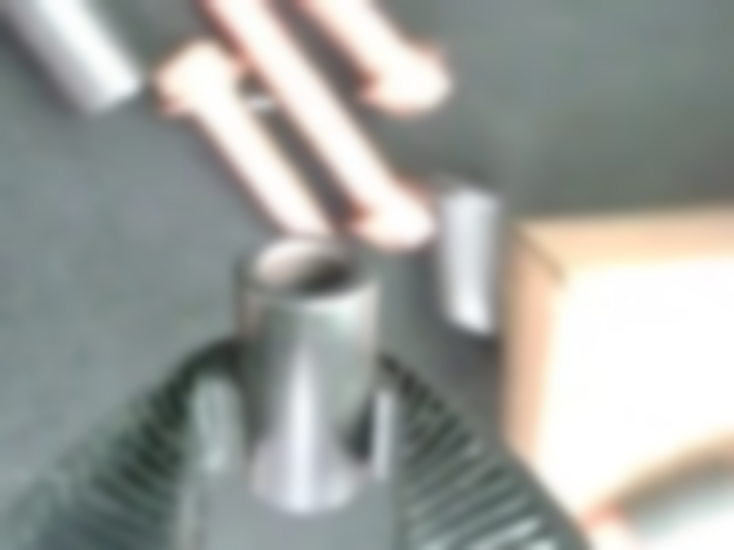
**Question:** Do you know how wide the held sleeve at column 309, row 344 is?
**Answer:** 1.9 centimetres

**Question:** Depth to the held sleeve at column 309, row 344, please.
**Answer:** 10.9 centimetres

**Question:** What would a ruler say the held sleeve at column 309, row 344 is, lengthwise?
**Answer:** 4.1 centimetres

